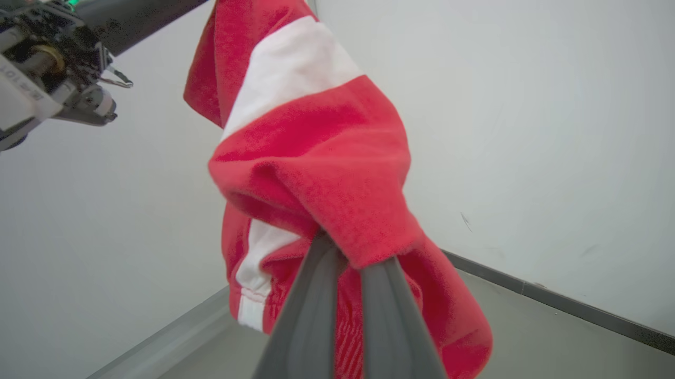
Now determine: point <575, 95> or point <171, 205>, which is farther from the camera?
Point <171, 205>
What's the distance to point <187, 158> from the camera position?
About 24.5 in
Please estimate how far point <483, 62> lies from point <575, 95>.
About 7.6 in
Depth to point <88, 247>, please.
About 20.3 in
